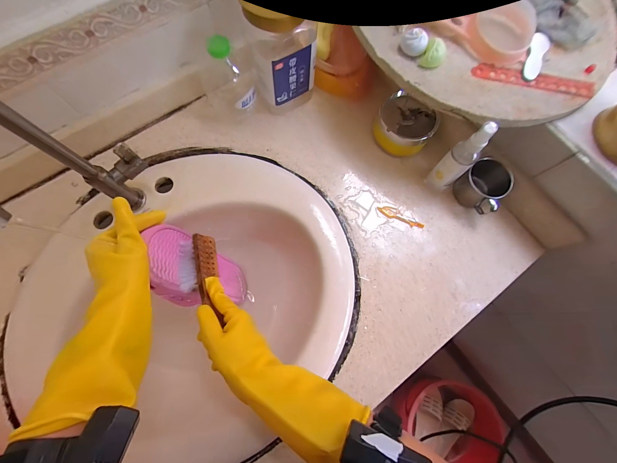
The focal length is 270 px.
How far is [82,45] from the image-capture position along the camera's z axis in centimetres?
35.9

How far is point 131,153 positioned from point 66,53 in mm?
155

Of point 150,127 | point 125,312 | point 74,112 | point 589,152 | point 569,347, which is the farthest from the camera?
point 569,347

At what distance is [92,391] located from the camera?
0.222 metres

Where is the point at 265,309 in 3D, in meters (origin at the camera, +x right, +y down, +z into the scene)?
(-0.079, 0.144, 0.508)

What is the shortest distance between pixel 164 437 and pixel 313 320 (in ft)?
0.847

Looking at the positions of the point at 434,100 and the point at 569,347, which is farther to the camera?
the point at 569,347

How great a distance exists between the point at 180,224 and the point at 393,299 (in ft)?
1.247

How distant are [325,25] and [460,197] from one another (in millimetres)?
377

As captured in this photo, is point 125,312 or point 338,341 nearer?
point 125,312

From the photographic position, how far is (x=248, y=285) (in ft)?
1.722

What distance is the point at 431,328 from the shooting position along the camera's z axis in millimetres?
414

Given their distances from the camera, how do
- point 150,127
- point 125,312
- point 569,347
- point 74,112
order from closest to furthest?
point 125,312, point 74,112, point 150,127, point 569,347

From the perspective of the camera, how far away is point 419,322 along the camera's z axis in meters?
0.414

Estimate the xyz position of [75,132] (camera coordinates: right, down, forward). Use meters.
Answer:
(-0.365, -0.156, 0.430)

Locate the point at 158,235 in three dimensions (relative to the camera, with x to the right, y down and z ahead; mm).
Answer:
(-193, 6, 354)

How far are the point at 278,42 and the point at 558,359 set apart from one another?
0.919 meters

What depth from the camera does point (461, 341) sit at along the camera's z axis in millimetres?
1045

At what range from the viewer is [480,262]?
443mm

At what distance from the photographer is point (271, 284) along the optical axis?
500 millimetres

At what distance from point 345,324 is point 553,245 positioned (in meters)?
0.358

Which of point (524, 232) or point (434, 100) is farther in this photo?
point (524, 232)

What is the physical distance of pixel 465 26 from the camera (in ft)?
1.220
